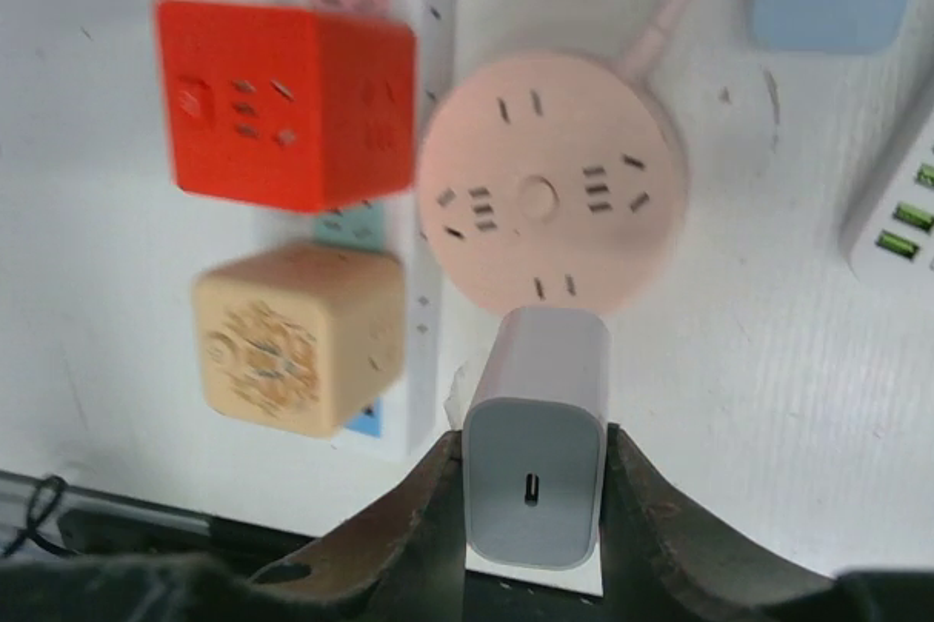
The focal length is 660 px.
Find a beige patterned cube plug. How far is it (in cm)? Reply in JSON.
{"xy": [302, 304], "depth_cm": 22.0}
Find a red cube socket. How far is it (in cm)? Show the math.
Position in the image: (288, 79)
Edge pixels: (167, 99), (412, 118)
Size in pixels = sqrt((412 - 167)**2 + (118 - 99)**2) = 246 px
Real size ~ 7.9 cm
Depth = focal length * real size / size in pixels = 660 * 7.9 / 246 = 21.2 cm
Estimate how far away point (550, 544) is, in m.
0.14
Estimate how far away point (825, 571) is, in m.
0.29
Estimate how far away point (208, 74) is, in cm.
20.2
